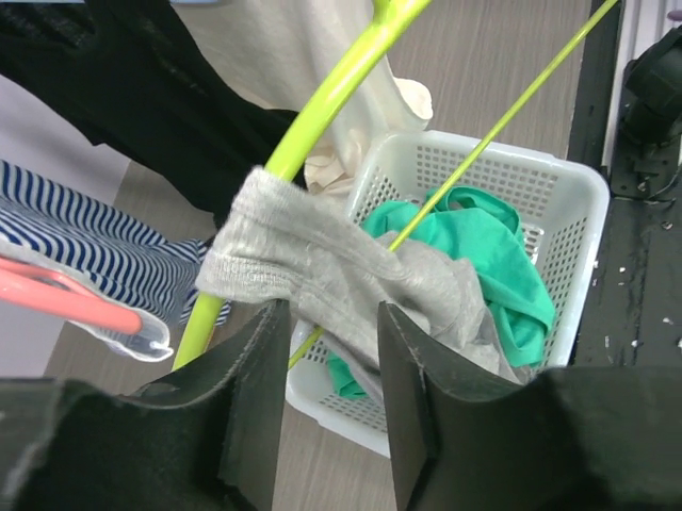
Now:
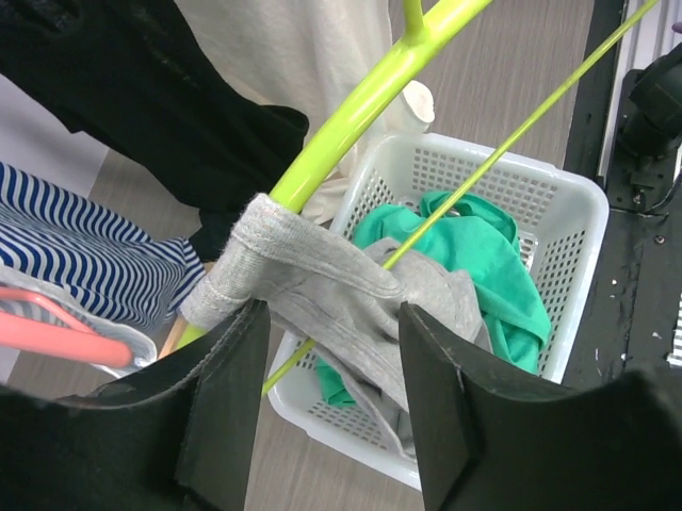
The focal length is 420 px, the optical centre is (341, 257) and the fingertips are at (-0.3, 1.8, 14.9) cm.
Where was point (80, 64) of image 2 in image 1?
[97, 77]
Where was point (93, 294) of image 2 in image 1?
[111, 281]
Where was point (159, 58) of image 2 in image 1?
[167, 67]
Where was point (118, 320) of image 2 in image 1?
[135, 306]
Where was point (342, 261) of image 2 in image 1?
[335, 231]
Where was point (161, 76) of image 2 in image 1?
[170, 85]
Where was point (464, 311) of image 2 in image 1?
[467, 297]
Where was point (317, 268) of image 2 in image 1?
[310, 237]
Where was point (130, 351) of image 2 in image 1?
[140, 322]
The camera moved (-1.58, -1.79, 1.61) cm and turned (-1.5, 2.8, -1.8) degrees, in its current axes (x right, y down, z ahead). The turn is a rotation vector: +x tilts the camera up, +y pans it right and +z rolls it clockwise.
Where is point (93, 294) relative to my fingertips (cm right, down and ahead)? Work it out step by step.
Same point in image 1: (111, 281)
Lens distortion: small
Without the rotation = (111, 281) rotated by (1.5, -2.8, 1.8) degrees = (83, 263)
Shift in y = 263 - 294 = -31 px
Pixels from centre = 263 - 257 = 6 px
Depth = (focal length × move down - pixels from centre × move ahead) / shift = (420 × (-1.79) - 6 × 1.61) / (-31) = (-751.8 - 9.66) / (-31) = -761.46 / (-31) = 24.6 cm
Right of the camera ≈ -14.7 cm
Down from the camera ≈ 2.2 cm
From the fingertips = (right, down, depth) - fingertips = (-14.7, 2.2, 24.6) - (-0.3, 1.8, 14.9) = (-14.4, 0.4, 9.7) cm
Between the fingers? no
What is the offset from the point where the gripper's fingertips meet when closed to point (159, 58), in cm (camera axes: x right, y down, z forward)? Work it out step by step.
Same point in image 1: (167, 67)
Lens distortion: small
Without the rotation = (167, 67) rotated by (1.5, -2.8, 1.8) degrees = (147, 43)
Shift in y = 43 - 58 = -15 px
Pixels from centre = 43 - 257 = -214 px
Depth = (focal length × move down - pixels from centre × move ahead) / shift = (420 × (-1.79) - (-214) × 1.61) / (-15) = (-751.8 - (-344.54)) / (-15) = -407.26 / (-15) = 27.2 cm
Right of the camera ≈ -11.9 cm
Down from the camera ≈ -13.1 cm
From the fingertips = (right, down, depth) - fingertips = (-11.9, -13.1, 27.2) - (-0.3, 1.8, 14.9) = (-11.6, -14.9, 12.3) cm
Between the fingers? no
